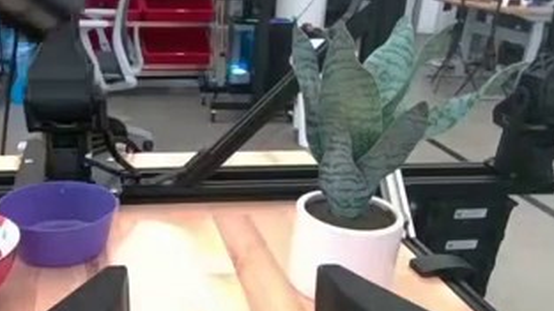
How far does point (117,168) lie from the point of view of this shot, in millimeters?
690 millimeters
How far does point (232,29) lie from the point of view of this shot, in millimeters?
4050 millimeters
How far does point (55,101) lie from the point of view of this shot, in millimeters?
586 millimeters
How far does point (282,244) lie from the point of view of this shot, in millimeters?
609 millimeters
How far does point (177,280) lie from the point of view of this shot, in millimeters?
518 millimeters
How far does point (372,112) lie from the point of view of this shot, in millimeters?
464 millimeters
